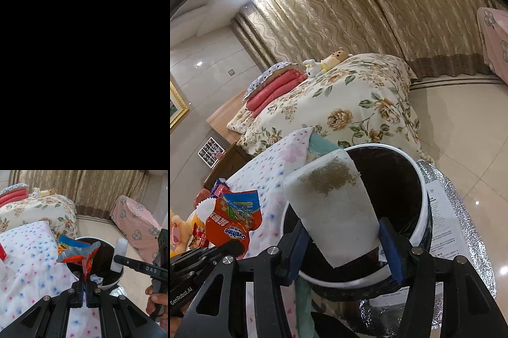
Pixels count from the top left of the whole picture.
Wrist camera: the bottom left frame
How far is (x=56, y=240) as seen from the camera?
793 mm

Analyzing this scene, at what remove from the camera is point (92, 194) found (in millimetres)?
1441

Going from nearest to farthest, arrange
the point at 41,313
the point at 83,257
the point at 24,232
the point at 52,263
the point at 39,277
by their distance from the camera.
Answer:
the point at 41,313 < the point at 83,257 < the point at 39,277 < the point at 52,263 < the point at 24,232

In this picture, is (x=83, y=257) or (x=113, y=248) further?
(x=113, y=248)

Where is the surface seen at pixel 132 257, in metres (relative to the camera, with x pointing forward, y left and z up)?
(1.070, -0.757, -0.051)

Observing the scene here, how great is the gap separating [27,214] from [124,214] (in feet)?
5.410

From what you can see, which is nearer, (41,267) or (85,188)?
(41,267)

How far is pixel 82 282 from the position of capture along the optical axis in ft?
0.308

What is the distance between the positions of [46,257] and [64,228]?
2.038 feet

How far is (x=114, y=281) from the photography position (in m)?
0.211

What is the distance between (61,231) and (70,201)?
2.202 feet

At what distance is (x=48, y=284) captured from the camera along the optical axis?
0.451 feet

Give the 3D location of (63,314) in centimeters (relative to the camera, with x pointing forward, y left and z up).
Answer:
(4.5, 1.5, -4.5)

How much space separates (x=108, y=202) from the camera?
1.585m

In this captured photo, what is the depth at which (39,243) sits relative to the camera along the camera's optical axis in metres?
0.204

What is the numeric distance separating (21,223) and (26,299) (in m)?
0.849

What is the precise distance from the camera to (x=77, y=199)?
1479mm
